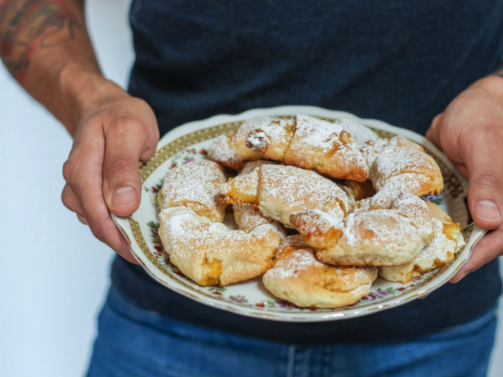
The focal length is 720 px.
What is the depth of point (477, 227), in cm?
58.7
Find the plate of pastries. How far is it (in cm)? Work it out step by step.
Location: (300, 213)
Edge pixels: (113, 216), (482, 230)
Size in pixels = √((482 − 113)² + (230 − 216)²) = 369 px
Real size ≈ 30.0 cm
Depth = focal length × real size ÷ size in pixels = 720 × 30.0 ÷ 369 = 58.5 cm
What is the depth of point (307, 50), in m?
0.76
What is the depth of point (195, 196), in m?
0.61
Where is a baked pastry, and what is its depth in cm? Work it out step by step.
Location: (368, 233)
Edge pixels: (304, 238), (431, 229)
Size in pixels = √((431 − 304)² + (238 − 229)²) = 127 px
Real size ≈ 9.6 cm
Depth = focal length × real size ÷ size in pixels = 720 × 9.6 ÷ 127 = 54.4 cm
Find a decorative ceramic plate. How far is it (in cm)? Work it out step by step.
Location: (255, 290)
Edge pixels: (116, 219), (476, 242)
Size in pixels = √((476 − 116)² + (242 − 219)²) = 361 px
Real size ≈ 28.7 cm
Depth = focal length × real size ÷ size in pixels = 720 × 28.7 ÷ 361 = 57.2 cm
